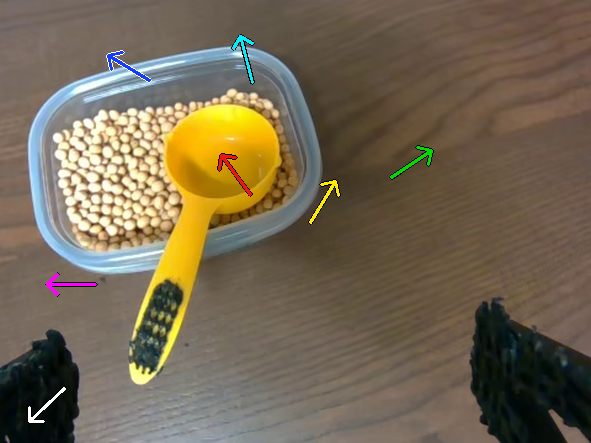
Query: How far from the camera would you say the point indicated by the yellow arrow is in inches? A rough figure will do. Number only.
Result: 12
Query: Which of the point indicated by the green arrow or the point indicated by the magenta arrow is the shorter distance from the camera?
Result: point indicated by the magenta arrow
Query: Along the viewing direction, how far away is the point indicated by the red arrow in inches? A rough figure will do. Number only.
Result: 9
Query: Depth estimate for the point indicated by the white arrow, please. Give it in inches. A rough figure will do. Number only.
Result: 3
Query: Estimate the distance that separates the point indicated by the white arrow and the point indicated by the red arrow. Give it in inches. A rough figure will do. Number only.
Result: 7
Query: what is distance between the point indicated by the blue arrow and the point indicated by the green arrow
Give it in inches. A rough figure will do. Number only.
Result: 11
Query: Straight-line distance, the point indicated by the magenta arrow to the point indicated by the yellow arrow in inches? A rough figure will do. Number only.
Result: 9
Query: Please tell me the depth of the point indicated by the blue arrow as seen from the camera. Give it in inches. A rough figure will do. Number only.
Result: 12
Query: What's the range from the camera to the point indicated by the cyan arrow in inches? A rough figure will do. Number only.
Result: 13
